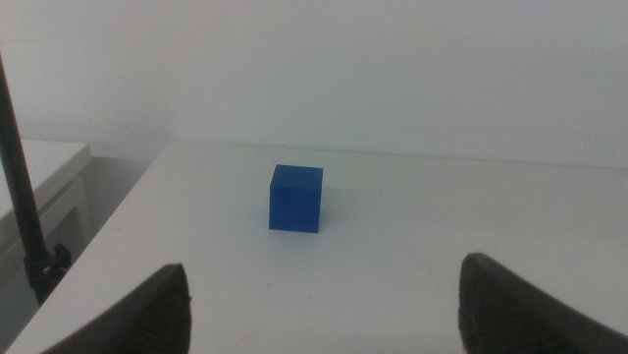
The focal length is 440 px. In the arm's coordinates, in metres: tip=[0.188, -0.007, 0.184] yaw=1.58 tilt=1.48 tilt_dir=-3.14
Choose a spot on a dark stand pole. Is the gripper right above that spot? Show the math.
Dark stand pole: pixel (21, 197)
Going straight down, the gripper lands: below the image
Error right in the image: about -0.275 m
Error up in the image: about 0.287 m
Image right, in the arm's axes = (cos(yaw), sin(yaw)) = (cos(1.58), sin(1.58)) = (-0.009, 1.000)
Image up, in the arm's axes = (-sin(yaw), cos(yaw)) = (-1.000, -0.009)
Move = error right * image right + error up * image up = -0.275 * (-0.009, 1.000) + 0.287 * (-1.000, -0.009) = (-0.285, -0.278) m
Target = tip + move = (0.188, -0.007) + (-0.285, -0.278) = (-0.097, -0.285) m
Distance to move = sqrt((-0.285)^2 + (-0.278)^2) = 0.398 m
Lined up (within 0.02 m)? 0.398 >= 0.02, so no
